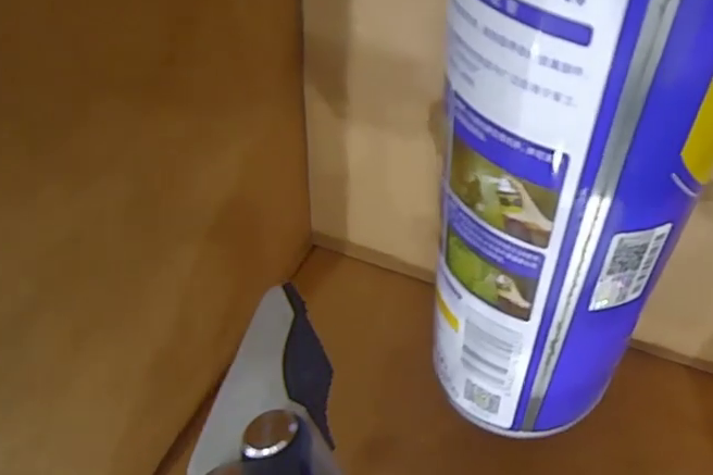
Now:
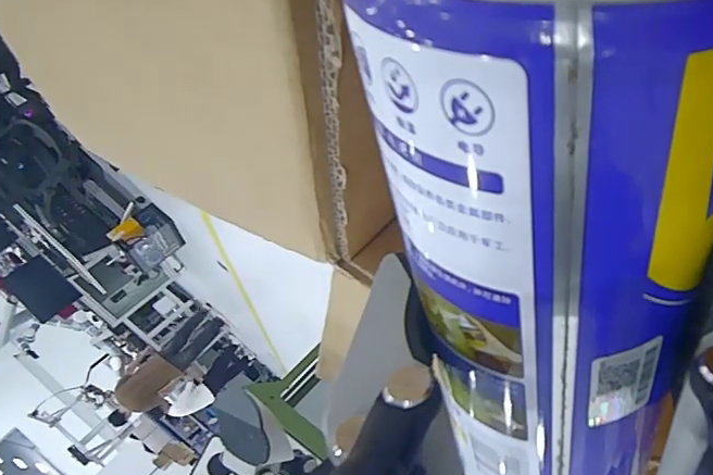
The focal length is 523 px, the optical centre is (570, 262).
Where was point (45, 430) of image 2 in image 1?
out of view
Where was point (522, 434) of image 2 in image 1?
moved
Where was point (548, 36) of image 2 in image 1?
moved
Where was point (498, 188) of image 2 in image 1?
moved
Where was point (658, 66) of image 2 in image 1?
moved
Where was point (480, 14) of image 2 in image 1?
moved
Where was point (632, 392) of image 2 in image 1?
moved
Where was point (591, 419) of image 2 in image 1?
moved
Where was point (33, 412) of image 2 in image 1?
out of view
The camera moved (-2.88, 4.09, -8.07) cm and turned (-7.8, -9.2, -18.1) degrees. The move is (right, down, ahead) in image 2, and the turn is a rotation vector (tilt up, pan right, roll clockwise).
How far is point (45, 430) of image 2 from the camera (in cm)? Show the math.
Same point in image 1: out of view, so can't triangulate
Depth ≈ 459.8 cm
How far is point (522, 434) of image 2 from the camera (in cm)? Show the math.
Same point in image 1: it moved, so can't triangulate
Depth ≈ 11.4 cm
